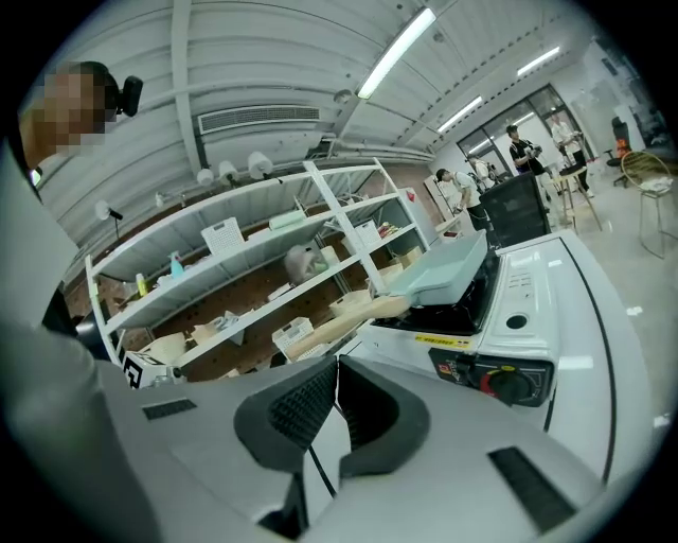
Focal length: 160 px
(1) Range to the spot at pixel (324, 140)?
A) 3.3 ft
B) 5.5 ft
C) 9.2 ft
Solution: B
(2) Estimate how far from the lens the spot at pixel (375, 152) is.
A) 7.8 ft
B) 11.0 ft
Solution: A
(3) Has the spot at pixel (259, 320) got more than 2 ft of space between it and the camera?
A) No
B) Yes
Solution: B
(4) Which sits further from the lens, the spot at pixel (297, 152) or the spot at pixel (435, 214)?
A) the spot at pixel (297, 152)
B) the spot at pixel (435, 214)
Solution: B
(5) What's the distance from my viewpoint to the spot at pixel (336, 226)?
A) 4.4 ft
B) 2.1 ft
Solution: A
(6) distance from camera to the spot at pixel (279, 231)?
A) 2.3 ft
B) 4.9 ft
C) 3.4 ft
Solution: C
